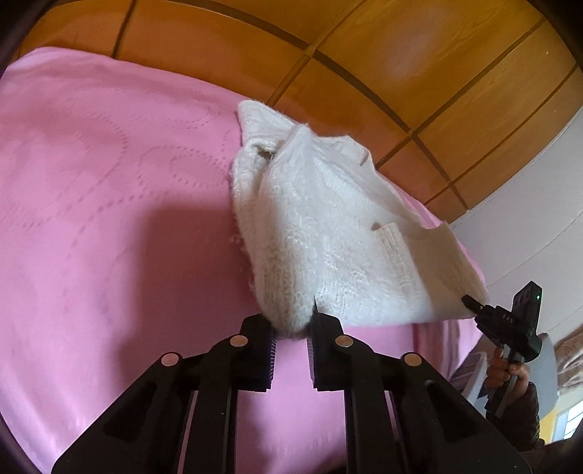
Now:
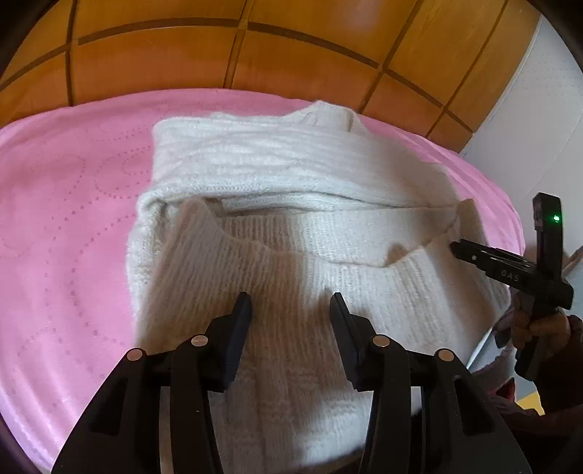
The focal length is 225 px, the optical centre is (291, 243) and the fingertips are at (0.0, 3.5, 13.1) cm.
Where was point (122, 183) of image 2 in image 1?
[168, 187]
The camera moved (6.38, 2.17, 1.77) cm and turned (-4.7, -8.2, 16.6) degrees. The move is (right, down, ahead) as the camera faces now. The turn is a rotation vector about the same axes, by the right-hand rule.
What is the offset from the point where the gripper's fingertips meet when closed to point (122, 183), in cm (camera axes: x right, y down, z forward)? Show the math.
In image 1: (168, 187)
Lens distortion: too large to triangulate
Depth by eye ≈ 15.4 cm
Right of the camera ≈ -15.2 cm
Down from the camera ≈ -5.3 cm
Offset = (right, down, depth) − fingertips = (-15.2, -5.3, 15.4) − (0.0, 3.5, 13.1) = (-15.2, -8.8, 2.3) cm
Between the fingers? no
